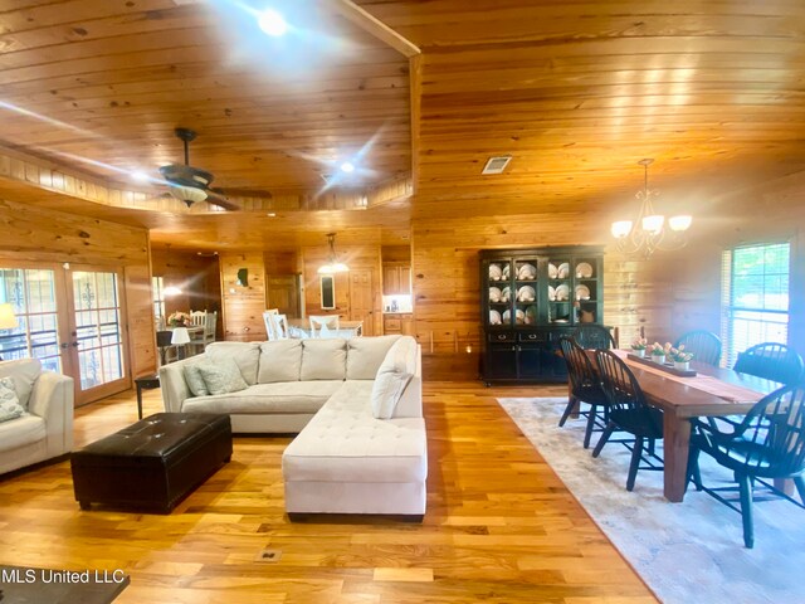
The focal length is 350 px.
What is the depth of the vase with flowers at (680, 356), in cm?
299.2
